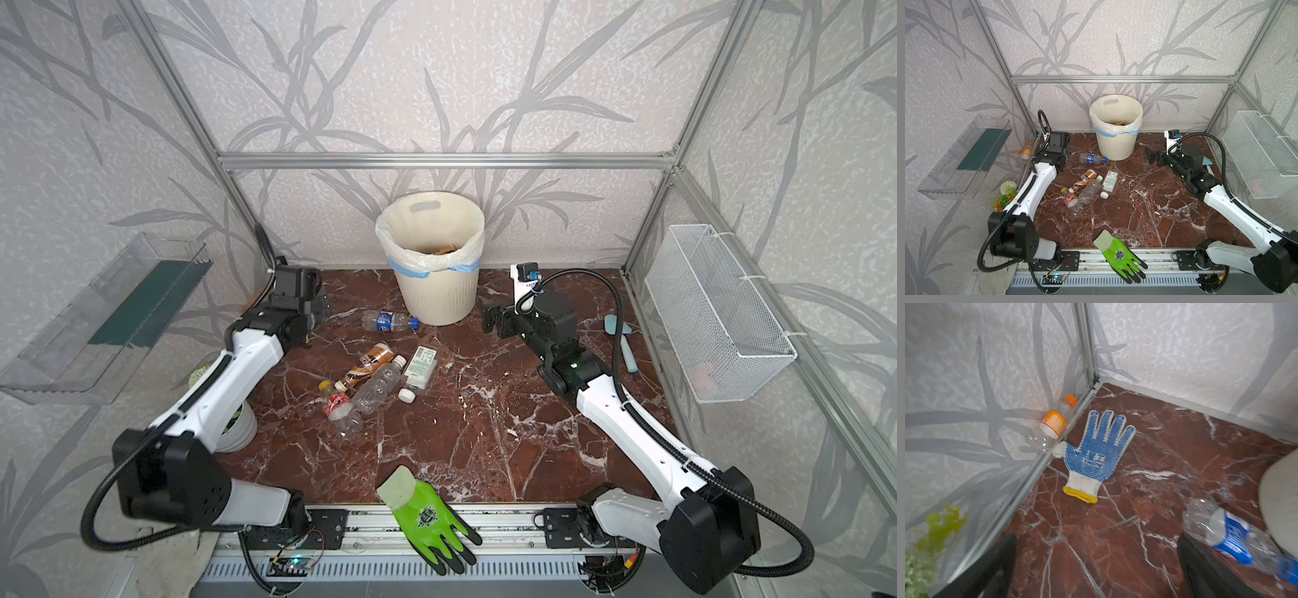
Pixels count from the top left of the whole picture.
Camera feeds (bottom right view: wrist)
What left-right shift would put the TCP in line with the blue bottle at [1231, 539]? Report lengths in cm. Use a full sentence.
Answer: Centering the tool tip on the blue bottle at [1231, 539] calls for a sideways translation of 19.5 centimetres right.
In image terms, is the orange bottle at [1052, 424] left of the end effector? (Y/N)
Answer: Y
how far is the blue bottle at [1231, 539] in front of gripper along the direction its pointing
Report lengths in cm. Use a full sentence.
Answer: Counting only the direction the gripper points, the blue bottle at [1231, 539] is ahead of the jaw tips by 9.4 centimetres.
